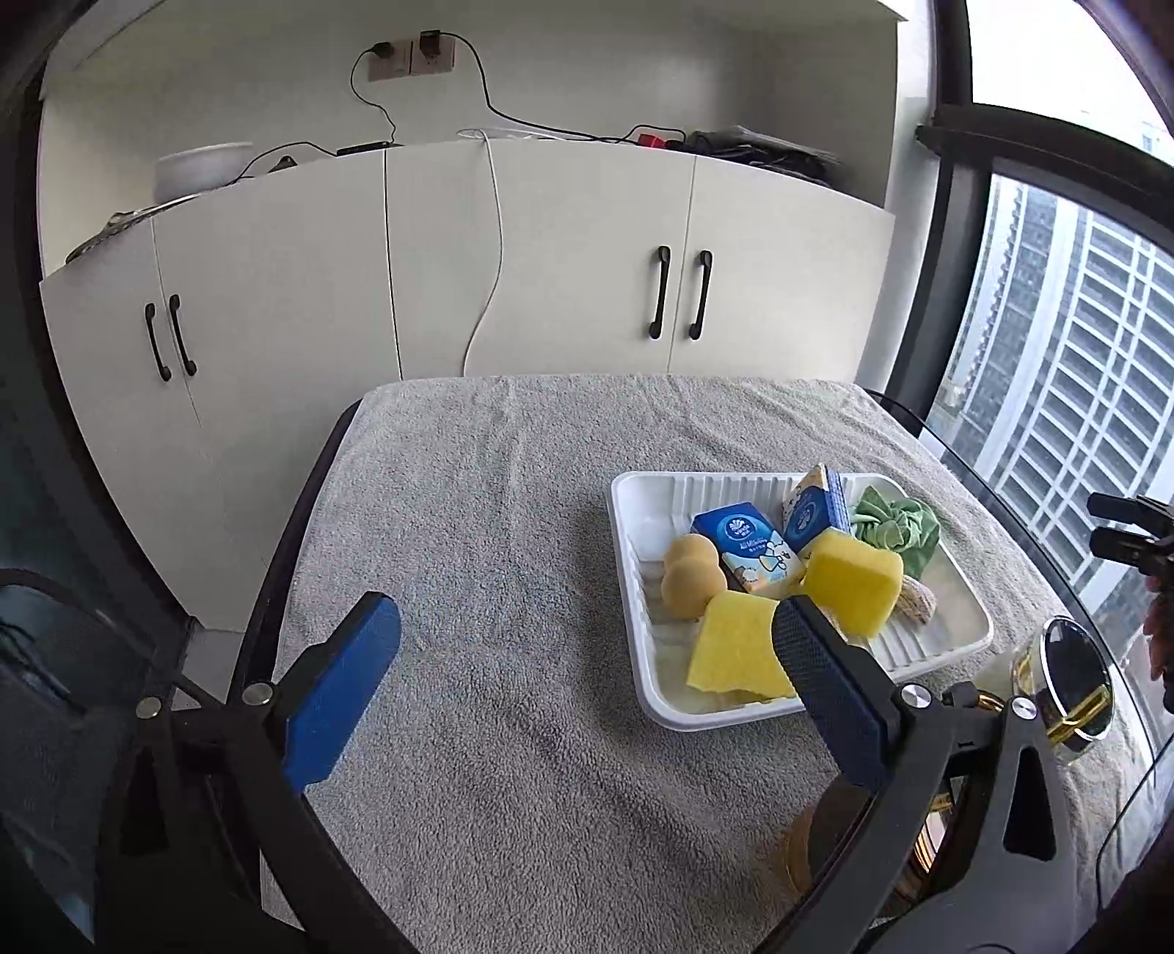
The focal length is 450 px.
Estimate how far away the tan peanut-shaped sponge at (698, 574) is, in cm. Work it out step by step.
True size ≈ 3.8 cm
Opposite edges: (660, 589), (720, 567)
Apparent size = √((720 − 660)² + (589 − 567)²) = 64 px
Depth = focal length × true size / apparent size = 450 × 3.8 / 64 = 26.7 cm
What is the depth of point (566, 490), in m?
0.362
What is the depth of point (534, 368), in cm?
60.8
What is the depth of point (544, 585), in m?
0.282
